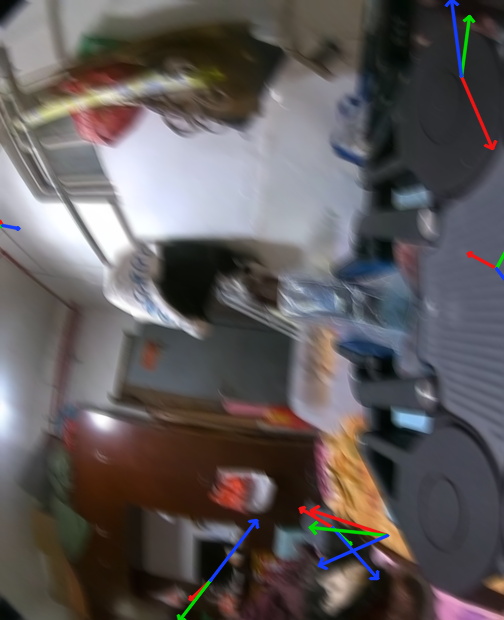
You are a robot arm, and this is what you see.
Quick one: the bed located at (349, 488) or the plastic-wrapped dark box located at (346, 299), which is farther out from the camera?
the bed

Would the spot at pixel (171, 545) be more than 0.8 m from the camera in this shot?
yes

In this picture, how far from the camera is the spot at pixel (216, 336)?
2.76 m

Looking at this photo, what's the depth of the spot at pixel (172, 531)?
2.12 m

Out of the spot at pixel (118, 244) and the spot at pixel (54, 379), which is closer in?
the spot at pixel (118, 244)

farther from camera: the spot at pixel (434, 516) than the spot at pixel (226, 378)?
no

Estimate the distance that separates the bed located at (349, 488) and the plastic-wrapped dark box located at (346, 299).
1.05 m

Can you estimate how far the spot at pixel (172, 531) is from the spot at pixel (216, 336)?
2.11 m

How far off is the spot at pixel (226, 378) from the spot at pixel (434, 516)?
2.69 m

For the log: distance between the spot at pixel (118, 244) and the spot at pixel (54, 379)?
2.03 m

